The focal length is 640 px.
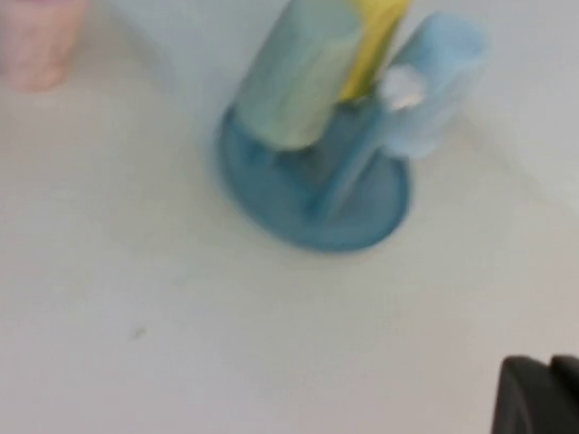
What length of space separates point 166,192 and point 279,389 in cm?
17.8

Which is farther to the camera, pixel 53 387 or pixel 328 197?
pixel 328 197

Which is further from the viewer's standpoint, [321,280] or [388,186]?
[388,186]

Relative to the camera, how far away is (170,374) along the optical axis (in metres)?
0.42

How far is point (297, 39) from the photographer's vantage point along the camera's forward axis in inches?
17.48

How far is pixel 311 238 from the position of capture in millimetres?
526

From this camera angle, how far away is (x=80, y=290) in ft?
1.42

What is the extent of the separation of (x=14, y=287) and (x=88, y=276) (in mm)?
47

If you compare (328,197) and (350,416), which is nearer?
(350,416)

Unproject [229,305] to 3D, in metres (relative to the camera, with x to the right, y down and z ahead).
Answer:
(-0.044, 0.064, 0.465)

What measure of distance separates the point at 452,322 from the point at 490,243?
0.11m

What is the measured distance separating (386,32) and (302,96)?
9.8 centimetres

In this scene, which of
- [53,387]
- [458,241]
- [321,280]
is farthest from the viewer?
[458,241]

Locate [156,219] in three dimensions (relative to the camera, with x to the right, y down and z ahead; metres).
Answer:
(-0.101, 0.002, 0.487)

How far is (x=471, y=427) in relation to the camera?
1.564 ft

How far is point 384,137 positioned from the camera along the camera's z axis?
50.6 cm

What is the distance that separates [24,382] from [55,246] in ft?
0.33

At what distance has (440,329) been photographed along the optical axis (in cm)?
52.0

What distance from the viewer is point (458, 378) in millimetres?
498

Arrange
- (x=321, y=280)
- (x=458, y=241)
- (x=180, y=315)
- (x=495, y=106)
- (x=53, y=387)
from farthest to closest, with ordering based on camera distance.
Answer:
(x=495, y=106), (x=458, y=241), (x=321, y=280), (x=180, y=315), (x=53, y=387)

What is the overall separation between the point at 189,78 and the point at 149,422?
0.32 meters

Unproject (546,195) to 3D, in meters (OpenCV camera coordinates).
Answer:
(0.264, -0.022, 0.667)

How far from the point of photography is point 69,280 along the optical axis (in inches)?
17.07
